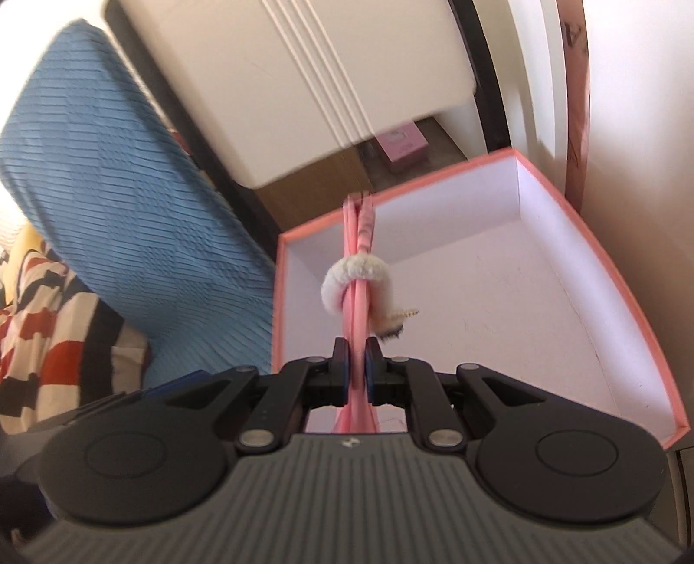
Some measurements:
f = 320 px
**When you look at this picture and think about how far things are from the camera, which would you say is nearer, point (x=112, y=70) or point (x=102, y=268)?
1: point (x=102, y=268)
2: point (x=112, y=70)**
2

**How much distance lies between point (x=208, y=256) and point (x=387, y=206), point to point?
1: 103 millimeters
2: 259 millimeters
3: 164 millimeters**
2

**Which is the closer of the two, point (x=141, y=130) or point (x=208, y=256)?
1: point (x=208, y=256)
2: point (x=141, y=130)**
2

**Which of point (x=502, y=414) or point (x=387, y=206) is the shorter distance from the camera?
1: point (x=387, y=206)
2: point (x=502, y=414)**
2

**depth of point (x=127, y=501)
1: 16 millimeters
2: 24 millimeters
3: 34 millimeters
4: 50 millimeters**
3

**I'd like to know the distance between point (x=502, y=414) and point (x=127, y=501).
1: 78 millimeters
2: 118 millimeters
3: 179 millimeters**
1

